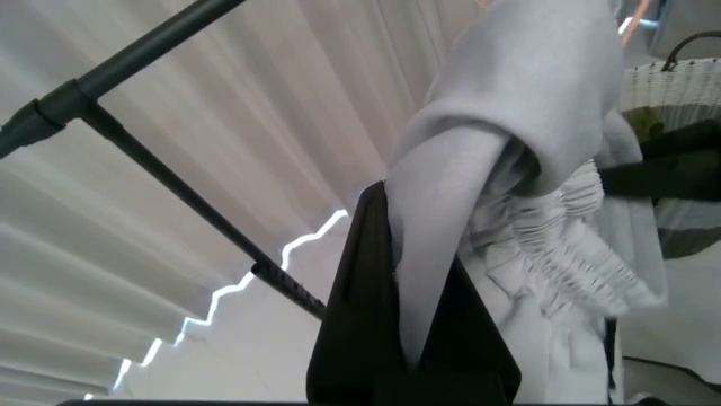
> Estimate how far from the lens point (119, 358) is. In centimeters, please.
Maybe 152.4 cm.
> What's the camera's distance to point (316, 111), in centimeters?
The camera is 125.9 cm from point (316, 111).
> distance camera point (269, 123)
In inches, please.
The depth is 47.7 in.
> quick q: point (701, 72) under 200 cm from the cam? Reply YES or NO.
YES.
